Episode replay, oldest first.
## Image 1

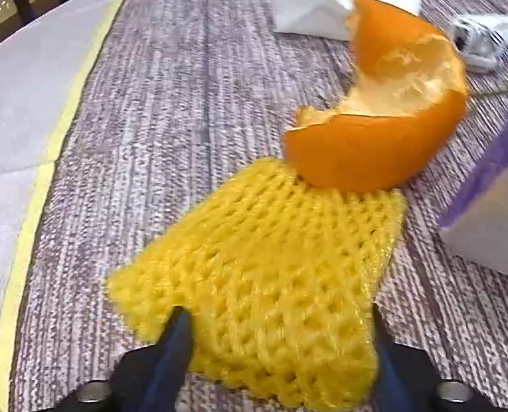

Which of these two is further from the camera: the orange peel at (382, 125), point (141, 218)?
point (141, 218)
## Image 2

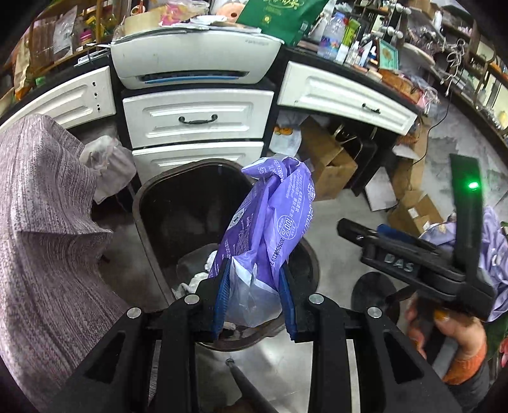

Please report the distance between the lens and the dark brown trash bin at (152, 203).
roughly 0.312 meters
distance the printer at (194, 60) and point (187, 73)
roughly 0.046 meters
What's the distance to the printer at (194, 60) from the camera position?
roughly 0.329 meters
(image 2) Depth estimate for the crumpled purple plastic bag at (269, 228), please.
roughly 0.109 meters
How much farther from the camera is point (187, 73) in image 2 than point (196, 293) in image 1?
0.245 meters
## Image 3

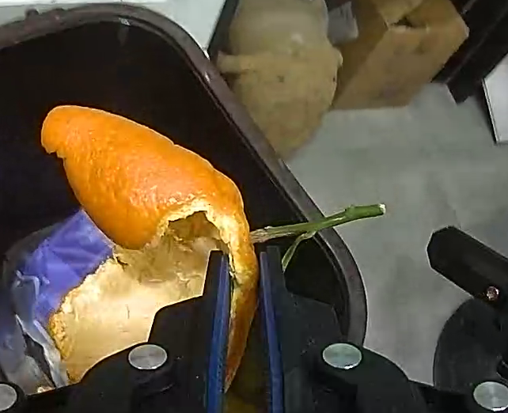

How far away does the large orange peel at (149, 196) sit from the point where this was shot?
roughly 0.114 meters
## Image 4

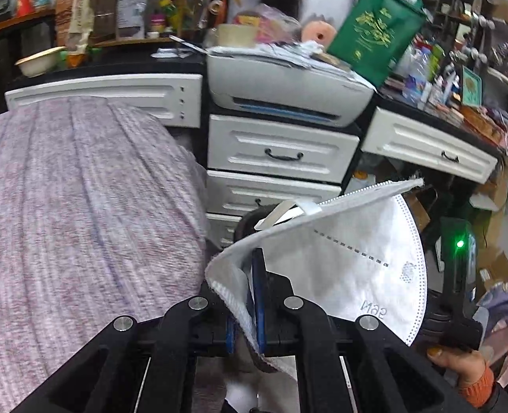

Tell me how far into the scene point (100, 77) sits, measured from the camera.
roughly 0.489 meters
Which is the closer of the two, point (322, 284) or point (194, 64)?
point (322, 284)
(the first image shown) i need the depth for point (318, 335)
roughly 0.108 meters
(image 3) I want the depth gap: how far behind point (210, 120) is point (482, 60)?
roughly 0.797 meters
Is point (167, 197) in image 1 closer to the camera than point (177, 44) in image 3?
yes
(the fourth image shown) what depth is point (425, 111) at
roughly 0.581 meters
